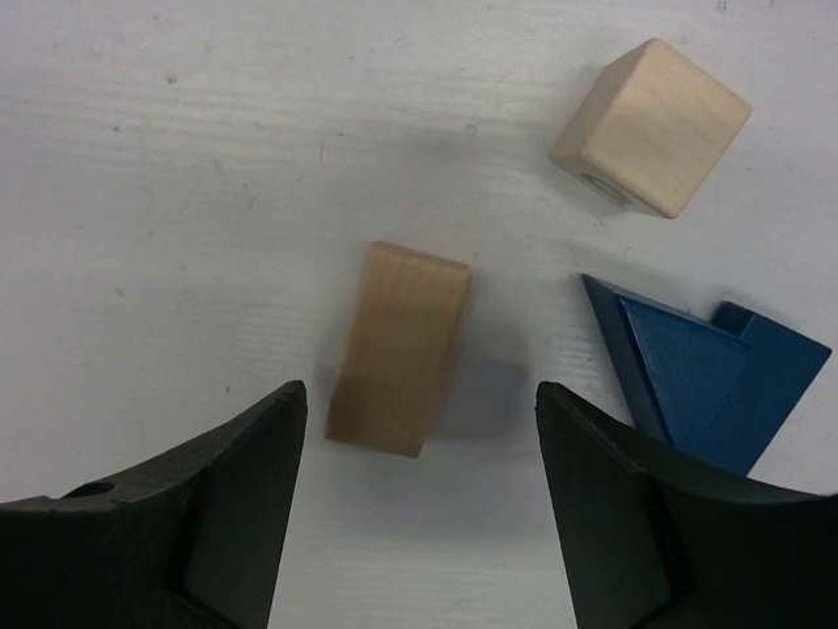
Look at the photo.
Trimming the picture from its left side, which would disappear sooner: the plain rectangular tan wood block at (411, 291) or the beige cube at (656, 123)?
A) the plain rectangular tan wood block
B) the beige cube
A

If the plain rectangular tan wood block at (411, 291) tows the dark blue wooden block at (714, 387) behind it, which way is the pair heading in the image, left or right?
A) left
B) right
A

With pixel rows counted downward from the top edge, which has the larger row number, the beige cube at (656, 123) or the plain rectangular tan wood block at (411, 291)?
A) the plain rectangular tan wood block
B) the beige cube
A

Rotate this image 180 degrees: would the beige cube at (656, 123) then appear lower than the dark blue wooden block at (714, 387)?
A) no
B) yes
B

